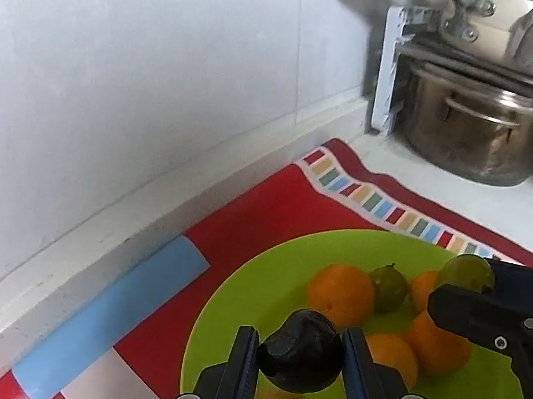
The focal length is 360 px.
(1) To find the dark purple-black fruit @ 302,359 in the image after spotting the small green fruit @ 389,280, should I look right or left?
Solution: left
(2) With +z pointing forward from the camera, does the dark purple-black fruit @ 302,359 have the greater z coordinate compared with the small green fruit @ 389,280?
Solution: no
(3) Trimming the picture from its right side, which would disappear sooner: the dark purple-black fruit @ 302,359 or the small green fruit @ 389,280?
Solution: the small green fruit
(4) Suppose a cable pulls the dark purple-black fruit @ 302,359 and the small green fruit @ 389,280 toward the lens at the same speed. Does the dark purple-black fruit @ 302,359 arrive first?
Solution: yes
